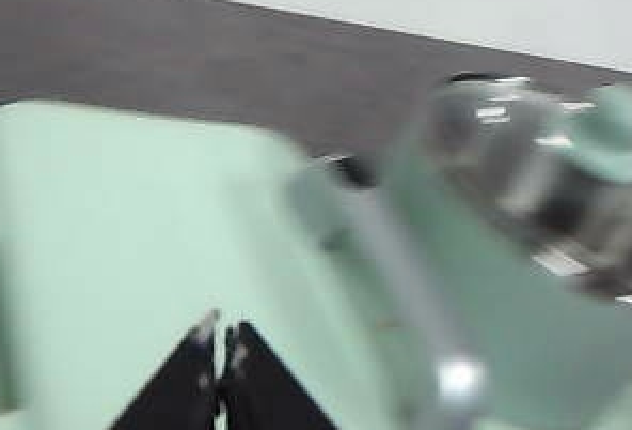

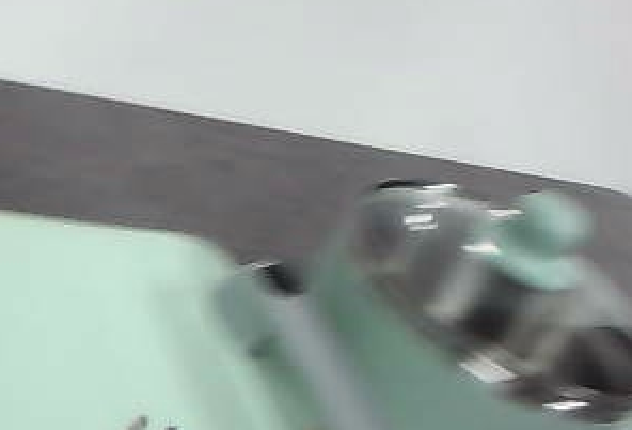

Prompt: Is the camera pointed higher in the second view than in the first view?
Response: yes

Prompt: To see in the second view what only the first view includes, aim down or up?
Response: down

